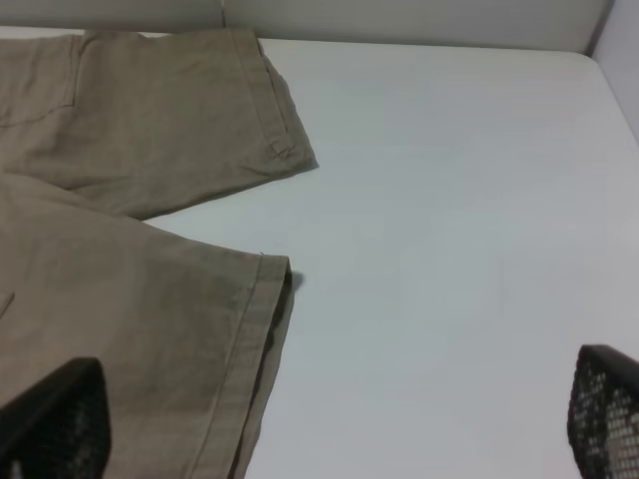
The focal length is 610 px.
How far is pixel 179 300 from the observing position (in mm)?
438

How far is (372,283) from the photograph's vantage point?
0.469 m

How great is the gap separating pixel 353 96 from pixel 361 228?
0.179 meters

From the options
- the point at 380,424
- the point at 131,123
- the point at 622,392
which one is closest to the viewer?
the point at 622,392

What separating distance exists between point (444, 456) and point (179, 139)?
34.9 cm

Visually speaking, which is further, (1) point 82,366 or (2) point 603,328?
(2) point 603,328

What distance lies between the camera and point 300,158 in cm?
54.7

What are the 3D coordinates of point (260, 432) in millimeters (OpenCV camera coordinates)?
(-39, 122, 388)

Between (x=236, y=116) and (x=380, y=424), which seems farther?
(x=236, y=116)

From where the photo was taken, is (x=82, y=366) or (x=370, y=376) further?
(x=370, y=376)

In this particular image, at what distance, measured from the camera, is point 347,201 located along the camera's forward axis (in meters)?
0.525

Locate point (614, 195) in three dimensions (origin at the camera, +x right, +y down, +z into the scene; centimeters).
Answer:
(26.1, -4.0, 54.8)

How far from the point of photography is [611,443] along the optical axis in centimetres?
9.9

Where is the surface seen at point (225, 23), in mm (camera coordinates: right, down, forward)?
(-108, -243, 685)

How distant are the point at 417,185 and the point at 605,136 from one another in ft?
0.682

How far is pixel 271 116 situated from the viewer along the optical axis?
0.581m

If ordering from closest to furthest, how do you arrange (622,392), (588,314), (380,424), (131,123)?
(622,392) < (380,424) < (588,314) < (131,123)

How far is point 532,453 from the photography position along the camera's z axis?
0.389m

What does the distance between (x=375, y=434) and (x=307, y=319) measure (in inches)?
3.79

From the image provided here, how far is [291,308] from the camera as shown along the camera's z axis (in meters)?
0.449

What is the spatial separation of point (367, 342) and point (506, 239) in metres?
0.158

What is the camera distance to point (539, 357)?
0.435 metres

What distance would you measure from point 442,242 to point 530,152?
0.154 m
